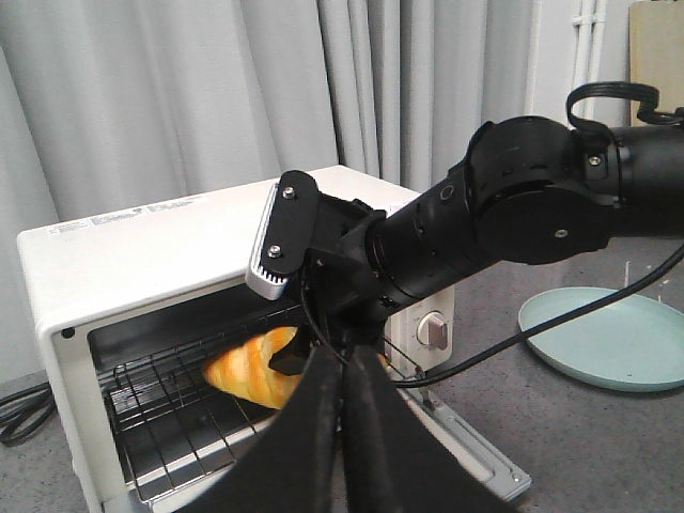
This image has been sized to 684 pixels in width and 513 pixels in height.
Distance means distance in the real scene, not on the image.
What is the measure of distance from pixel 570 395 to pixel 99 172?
567 mm

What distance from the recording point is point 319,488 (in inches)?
2.50

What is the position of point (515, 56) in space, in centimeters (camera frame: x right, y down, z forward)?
(30.5, -31.5, 93.5)

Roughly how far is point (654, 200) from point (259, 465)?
220 millimetres

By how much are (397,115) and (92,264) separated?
53.5 cm

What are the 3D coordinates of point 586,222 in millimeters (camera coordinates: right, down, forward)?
(107, -5, 233)

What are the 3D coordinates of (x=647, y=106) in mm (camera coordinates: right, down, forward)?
(150, -63, 261)

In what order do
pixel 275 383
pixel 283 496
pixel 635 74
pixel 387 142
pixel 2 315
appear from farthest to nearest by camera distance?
pixel 635 74 → pixel 387 142 → pixel 2 315 → pixel 275 383 → pixel 283 496

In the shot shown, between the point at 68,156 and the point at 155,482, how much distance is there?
38.0 cm

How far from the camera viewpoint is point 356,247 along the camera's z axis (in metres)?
0.296

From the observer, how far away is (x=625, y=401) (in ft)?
1.719

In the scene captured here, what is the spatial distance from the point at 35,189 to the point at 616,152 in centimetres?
56.7

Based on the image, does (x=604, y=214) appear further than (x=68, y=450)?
No

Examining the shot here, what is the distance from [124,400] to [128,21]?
0.408 m

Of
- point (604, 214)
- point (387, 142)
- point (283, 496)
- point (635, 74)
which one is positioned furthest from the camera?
point (635, 74)

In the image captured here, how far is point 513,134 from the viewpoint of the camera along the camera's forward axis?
0.823ft

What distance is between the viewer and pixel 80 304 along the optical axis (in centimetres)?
34.8

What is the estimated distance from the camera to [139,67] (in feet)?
2.017

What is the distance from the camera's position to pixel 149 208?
518 mm

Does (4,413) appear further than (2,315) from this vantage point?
No

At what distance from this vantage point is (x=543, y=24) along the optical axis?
0.940 m

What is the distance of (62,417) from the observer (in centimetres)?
34.7

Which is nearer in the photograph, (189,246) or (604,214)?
(604,214)
